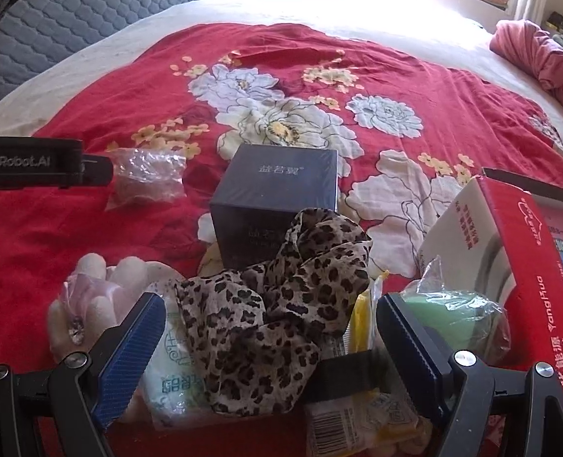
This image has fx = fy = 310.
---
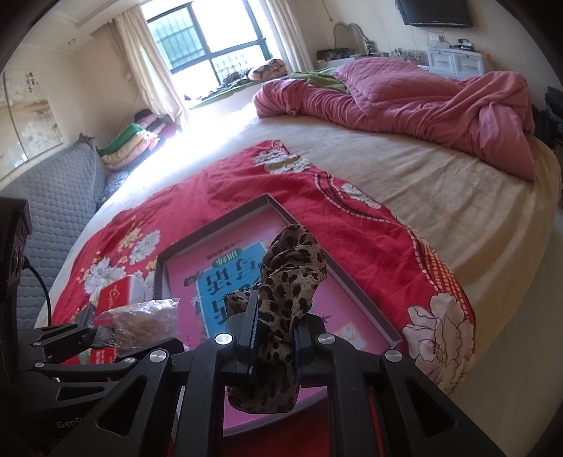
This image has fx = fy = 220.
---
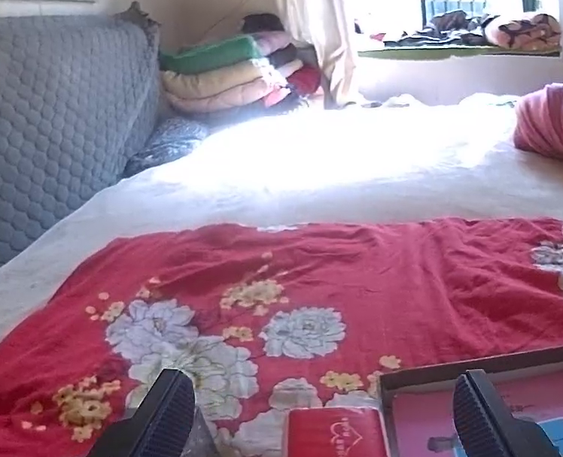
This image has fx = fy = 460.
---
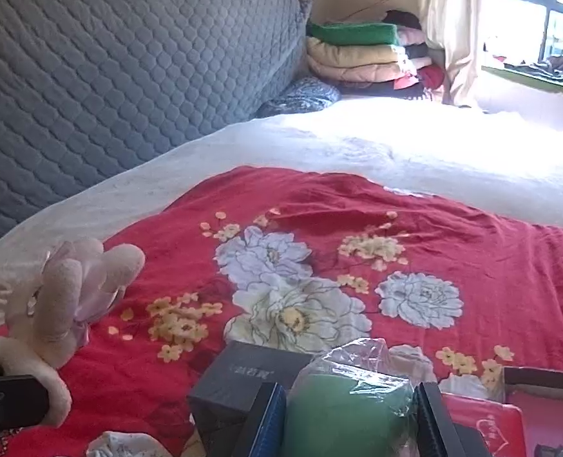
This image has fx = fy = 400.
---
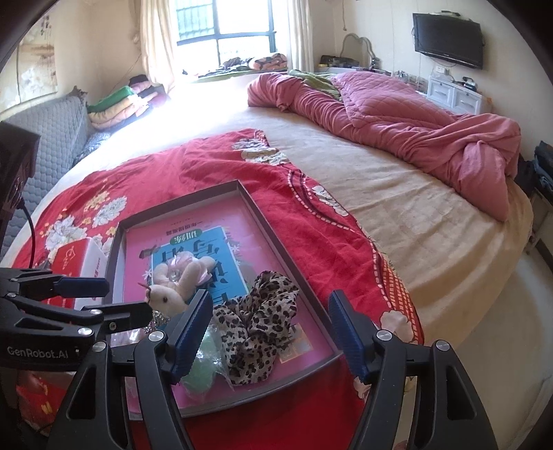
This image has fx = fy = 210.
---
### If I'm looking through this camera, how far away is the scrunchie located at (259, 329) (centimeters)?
16.4

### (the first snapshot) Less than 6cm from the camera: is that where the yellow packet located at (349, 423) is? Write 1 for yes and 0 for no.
0

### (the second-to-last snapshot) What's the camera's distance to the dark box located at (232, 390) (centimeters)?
25.9

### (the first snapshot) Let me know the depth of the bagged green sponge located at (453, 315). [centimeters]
11.5

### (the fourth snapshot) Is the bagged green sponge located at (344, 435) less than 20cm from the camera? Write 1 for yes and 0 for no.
1

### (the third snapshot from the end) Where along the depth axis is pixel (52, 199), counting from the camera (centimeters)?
113.2

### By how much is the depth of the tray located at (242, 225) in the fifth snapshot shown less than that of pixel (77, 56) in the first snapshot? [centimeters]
18.2

